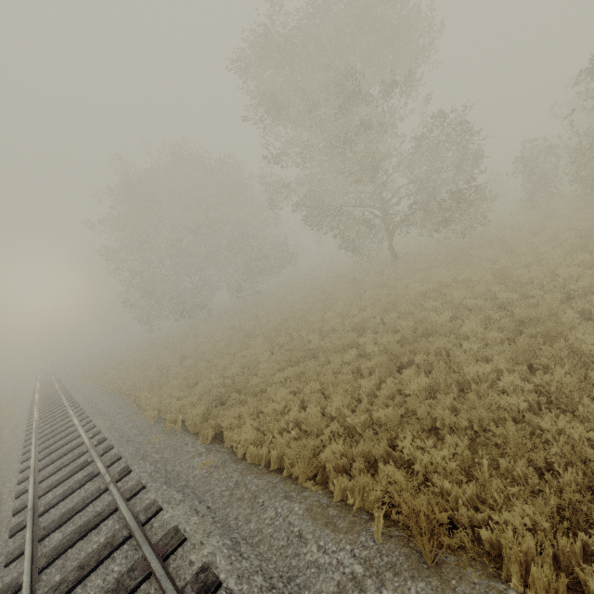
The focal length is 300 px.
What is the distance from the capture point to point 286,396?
8789mm

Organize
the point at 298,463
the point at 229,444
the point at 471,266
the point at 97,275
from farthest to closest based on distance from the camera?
the point at 97,275 → the point at 471,266 → the point at 229,444 → the point at 298,463

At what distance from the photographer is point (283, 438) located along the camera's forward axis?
709 centimetres

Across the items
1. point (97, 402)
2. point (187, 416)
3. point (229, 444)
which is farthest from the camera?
point (97, 402)

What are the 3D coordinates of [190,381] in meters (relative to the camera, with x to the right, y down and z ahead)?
(-4.79, 3.83, 13.39)

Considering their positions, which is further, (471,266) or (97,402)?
(97,402)

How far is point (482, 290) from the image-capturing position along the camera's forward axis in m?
9.88

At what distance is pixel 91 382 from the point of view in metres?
23.9

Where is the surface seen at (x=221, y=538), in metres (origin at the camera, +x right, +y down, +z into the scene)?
(-1.16, 3.71, 4.56)

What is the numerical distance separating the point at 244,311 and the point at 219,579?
24.2m

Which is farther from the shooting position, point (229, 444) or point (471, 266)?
point (471, 266)

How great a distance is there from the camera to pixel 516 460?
436 centimetres

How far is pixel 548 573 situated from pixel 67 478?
1094cm

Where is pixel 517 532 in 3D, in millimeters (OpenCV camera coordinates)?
(2586, 2760, 3484)

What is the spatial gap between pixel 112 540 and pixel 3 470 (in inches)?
443

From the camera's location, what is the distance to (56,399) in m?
21.5

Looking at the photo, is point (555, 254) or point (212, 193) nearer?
point (555, 254)

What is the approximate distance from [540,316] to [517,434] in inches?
162

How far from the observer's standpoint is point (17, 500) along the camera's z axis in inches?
336

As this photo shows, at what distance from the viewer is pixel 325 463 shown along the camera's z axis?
5715 millimetres

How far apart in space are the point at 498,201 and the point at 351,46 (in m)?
20.1
